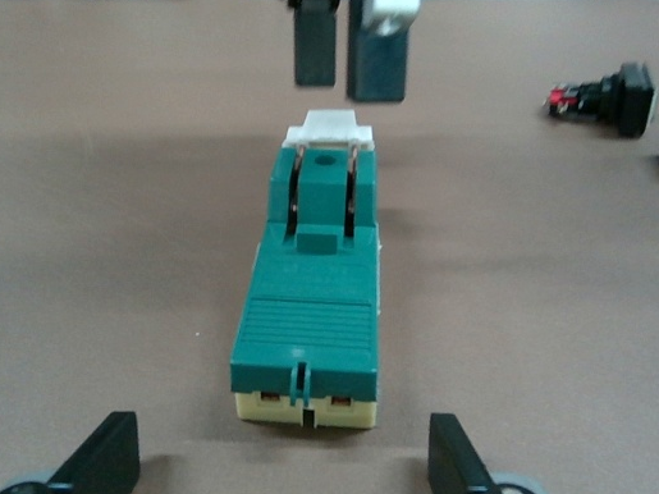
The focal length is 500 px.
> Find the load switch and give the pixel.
(310, 316)
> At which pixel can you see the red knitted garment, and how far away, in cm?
No red knitted garment in this image.
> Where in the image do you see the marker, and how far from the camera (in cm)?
Not in this picture.
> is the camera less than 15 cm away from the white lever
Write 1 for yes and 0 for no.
0
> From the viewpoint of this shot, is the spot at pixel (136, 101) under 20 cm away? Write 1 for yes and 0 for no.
0
